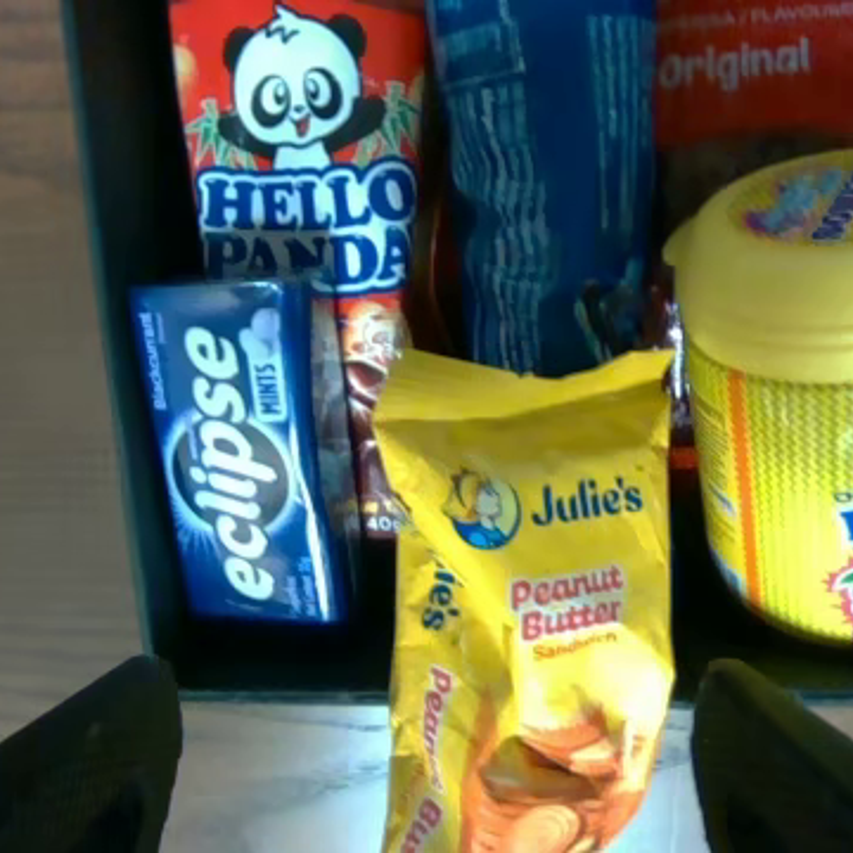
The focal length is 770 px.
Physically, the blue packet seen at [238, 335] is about 74 mm in length.
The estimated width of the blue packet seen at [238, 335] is 39 mm.
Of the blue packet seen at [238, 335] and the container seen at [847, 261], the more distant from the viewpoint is the blue packet.
